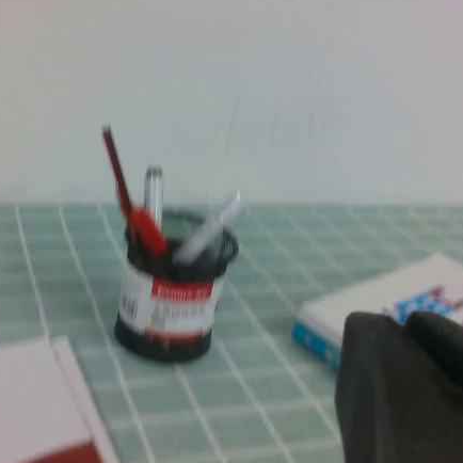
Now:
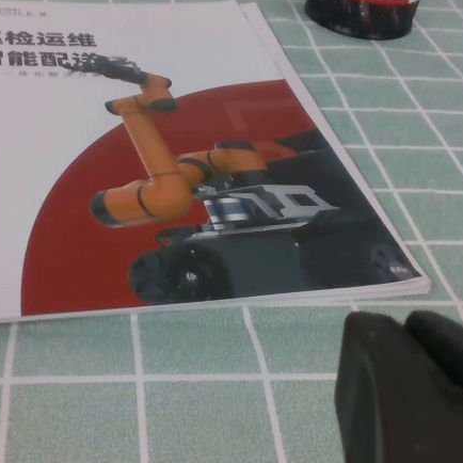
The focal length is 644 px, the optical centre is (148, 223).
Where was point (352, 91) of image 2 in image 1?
[158, 438]
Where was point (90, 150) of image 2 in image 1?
out of view
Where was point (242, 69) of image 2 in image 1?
[52, 430]
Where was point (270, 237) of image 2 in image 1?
out of view
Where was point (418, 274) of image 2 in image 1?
out of view
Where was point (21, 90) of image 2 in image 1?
out of view
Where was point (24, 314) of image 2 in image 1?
out of view
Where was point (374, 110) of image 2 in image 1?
out of view
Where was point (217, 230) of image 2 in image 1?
out of view
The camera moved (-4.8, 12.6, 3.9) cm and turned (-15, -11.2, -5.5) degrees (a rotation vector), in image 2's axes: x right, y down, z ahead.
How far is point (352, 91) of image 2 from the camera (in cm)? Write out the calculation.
In image 1: (158, 438)
Lens distortion: small
Corrected for the turn = (158, 438) rotated by (15, 11.2, 5.5) degrees = (270, 270)
Disparity in y = 270 - 91 = 179 px
Pixels from centre = 270 - 223 = 47 px
Depth = (focal length · move down - pixels from centre · move ahead) / disparity = (644 · 12.6 - 47 · 3.9) / 179 = (8114.4 - 183.3) / 179 = 7931.1 / 179 = 44.3 cm
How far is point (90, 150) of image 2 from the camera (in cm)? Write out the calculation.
In image 1: out of view, so can't triangulate
Estimated depth ≈ 36.5 cm
